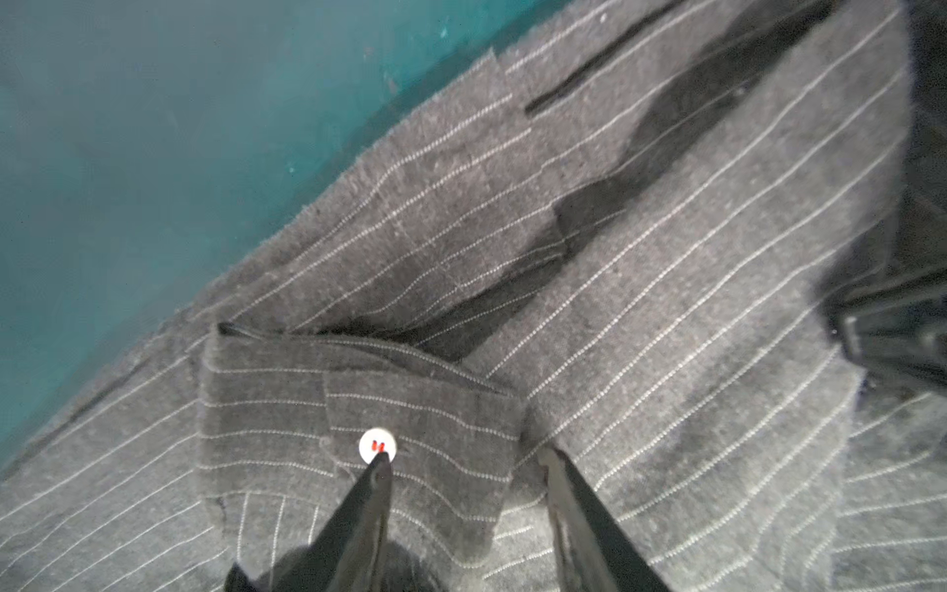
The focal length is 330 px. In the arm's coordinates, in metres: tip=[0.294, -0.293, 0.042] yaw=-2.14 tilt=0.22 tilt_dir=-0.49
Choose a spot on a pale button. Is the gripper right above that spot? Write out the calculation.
Pale button: at (376, 440)
Spot straight below the gripper: (466, 469)
Offset right in the image: about -0.030 m
Offset up in the image: about 0.001 m
Image right, in the arm's axes = (cos(yaw), sin(yaw)) = (cos(-2.14), sin(-2.14)) = (-0.539, -0.842)
Image up, in the arm's axes = (-sin(yaw), cos(yaw)) = (0.842, -0.539)
Move = offset right * image right + offset up * image up = -0.030 * (-0.539, -0.842) + 0.001 * (0.842, -0.539) = (0.017, 0.025) m
Goal = tip + move = (0.294, -0.293) + (0.017, 0.025) = (0.311, -0.268) m
Distance to move = sqrt(0.017^2 + 0.025^2) = 0.030 m
Lined up (within 0.02 m)? 0.030 >= 0.02, so no
